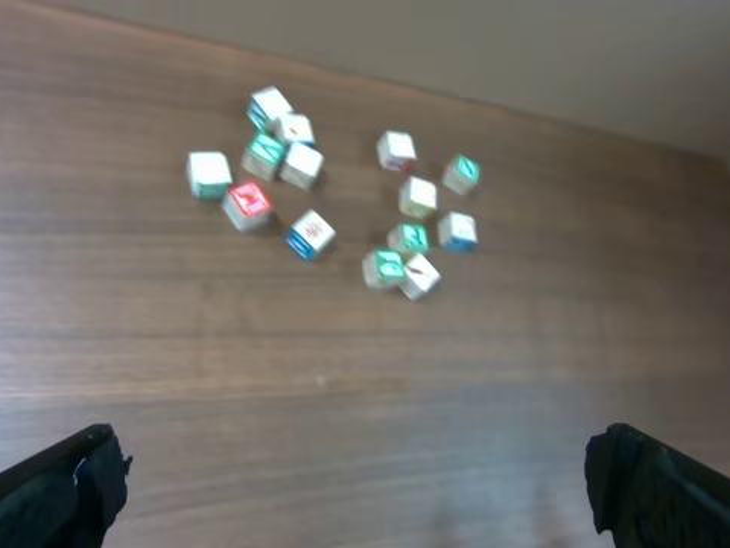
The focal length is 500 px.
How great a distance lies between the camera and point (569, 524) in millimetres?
492

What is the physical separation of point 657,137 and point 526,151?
295 mm

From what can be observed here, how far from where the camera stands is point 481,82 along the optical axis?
0.64m

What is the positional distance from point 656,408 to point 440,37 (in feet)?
1.68

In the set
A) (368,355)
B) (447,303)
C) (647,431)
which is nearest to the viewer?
(368,355)

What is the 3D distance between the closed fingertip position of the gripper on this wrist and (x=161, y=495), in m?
0.33

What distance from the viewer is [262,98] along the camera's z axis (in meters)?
0.50

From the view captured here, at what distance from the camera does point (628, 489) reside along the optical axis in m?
0.09

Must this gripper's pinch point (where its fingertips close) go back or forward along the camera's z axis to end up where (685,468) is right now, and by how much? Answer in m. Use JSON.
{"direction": "back", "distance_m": 0.023}

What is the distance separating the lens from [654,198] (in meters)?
0.76

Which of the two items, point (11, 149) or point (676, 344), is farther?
point (676, 344)

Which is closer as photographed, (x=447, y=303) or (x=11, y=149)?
(x=11, y=149)

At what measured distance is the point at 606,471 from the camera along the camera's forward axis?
93 mm

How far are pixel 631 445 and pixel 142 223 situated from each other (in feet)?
1.41

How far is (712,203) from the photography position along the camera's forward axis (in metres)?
0.82

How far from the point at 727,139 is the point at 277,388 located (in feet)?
2.83

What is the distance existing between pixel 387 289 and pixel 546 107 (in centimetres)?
39.9

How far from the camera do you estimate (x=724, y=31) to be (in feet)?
1.96

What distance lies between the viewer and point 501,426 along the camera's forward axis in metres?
0.50

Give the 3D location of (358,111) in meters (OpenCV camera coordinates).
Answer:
(-0.008, -0.190, 0.579)

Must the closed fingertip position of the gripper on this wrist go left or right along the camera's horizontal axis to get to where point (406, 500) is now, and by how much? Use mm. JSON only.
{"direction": "right", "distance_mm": 38}

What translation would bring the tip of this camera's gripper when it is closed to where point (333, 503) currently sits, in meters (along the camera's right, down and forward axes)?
(-0.025, 0.157, 0.315)

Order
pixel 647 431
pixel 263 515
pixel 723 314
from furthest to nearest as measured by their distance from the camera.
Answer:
pixel 723 314
pixel 647 431
pixel 263 515

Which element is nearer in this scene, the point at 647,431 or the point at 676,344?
the point at 647,431

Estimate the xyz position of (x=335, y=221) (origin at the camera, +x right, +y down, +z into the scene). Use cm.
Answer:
(-3.1, -5.4, 51.2)

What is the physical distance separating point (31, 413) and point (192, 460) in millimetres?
119

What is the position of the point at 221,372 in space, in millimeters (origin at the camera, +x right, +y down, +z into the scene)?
(-120, 82, 412)
